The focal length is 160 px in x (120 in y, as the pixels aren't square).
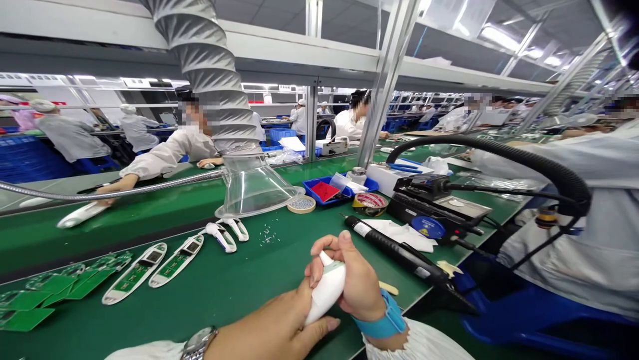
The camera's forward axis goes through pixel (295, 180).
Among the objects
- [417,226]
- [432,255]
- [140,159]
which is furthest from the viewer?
[140,159]

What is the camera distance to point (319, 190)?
488mm

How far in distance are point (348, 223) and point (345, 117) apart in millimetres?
1277

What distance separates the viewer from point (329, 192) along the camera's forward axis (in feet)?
1.526

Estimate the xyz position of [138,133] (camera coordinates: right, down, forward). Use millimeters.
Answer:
(-2547, -1004, 2538)

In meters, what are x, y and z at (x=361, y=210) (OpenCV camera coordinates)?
(0.182, 0.110, 0.429)

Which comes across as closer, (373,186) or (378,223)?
(378,223)

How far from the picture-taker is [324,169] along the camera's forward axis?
1057 millimetres

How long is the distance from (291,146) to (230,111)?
0.816m

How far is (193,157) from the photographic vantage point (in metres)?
0.921

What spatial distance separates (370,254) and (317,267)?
18.8 cm

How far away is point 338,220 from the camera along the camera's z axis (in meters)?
0.410

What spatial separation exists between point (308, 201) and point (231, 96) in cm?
37.7

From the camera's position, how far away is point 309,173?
3.091ft

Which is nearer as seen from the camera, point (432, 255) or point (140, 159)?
point (432, 255)

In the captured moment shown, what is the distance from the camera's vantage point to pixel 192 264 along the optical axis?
30.4 centimetres

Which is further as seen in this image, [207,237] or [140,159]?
[140,159]

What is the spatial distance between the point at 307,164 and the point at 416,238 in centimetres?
66.9

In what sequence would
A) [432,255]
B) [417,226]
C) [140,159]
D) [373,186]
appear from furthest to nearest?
[140,159]
[373,186]
[417,226]
[432,255]

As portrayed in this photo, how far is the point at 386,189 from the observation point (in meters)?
0.509

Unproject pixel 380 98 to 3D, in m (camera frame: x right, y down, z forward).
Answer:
(0.233, -0.297, 0.424)

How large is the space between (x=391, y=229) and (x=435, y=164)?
0.383 meters

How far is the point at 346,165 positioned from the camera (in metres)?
1.184
